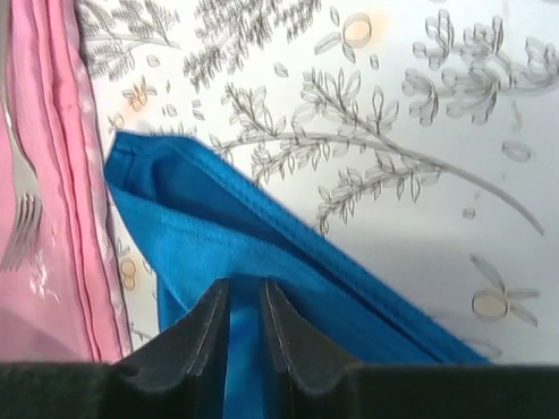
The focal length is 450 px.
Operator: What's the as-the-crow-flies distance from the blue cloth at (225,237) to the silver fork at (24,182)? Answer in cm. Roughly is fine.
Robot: 13 cm
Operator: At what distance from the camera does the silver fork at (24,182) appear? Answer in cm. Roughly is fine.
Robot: 22 cm
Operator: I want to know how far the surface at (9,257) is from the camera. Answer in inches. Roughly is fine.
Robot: 9 in
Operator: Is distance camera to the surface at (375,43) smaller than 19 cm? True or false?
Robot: true
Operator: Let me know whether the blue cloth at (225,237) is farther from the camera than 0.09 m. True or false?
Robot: true
